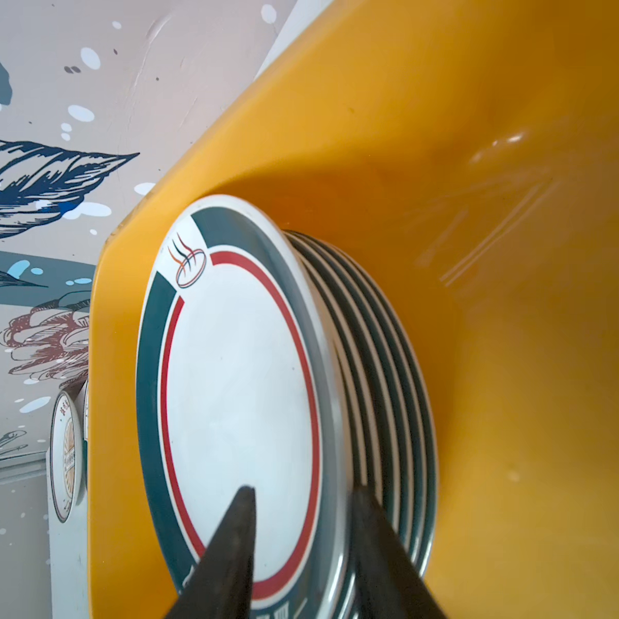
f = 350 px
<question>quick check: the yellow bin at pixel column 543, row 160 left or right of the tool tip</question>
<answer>That's right.</answer>
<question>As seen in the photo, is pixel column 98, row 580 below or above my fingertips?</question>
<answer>In the photo, pixel column 98, row 580 is below the fingertips.</answer>
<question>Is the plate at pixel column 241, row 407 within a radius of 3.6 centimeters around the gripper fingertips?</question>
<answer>no</answer>
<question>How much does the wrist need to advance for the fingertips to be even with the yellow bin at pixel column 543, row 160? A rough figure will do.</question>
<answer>6 centimeters in the pointing direction.</answer>
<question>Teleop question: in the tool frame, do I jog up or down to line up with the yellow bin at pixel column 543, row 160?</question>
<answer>Shift up.</answer>
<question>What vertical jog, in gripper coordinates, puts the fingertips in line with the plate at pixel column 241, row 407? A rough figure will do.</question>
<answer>Move 2 centimeters down.</answer>
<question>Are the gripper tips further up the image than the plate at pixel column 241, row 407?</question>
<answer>No.</answer>
